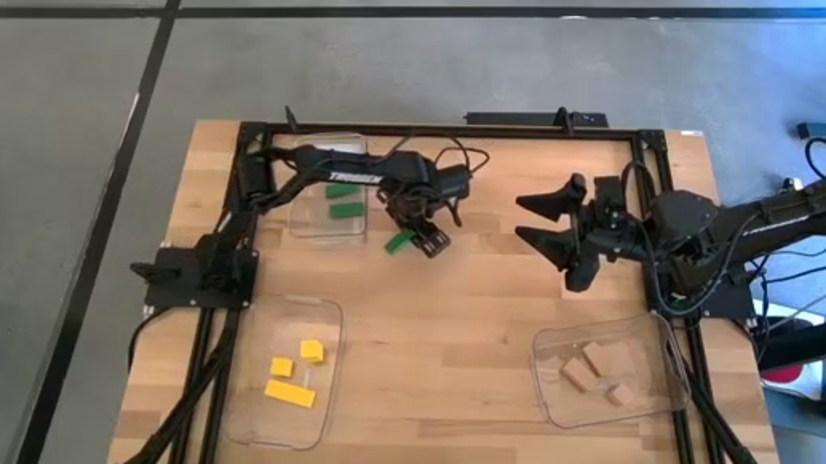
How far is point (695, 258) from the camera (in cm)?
66.2
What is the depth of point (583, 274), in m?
0.619
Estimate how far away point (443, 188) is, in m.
0.916
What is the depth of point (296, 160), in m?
0.745
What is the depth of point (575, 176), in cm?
72.5
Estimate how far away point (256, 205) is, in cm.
73.5
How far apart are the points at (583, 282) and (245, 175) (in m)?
0.493
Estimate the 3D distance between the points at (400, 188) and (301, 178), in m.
0.169
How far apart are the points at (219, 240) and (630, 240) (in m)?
0.650
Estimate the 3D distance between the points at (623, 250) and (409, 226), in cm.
44.1
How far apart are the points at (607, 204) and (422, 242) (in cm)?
43.5
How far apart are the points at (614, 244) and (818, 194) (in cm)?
29.0
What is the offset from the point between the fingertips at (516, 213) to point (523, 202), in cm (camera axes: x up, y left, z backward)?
1.6, -1.2, -2.4
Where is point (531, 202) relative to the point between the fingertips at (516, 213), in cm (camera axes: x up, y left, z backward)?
1.6, -2.4, -2.3
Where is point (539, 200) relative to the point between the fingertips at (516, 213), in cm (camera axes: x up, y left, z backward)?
1.8, -3.4, -2.1
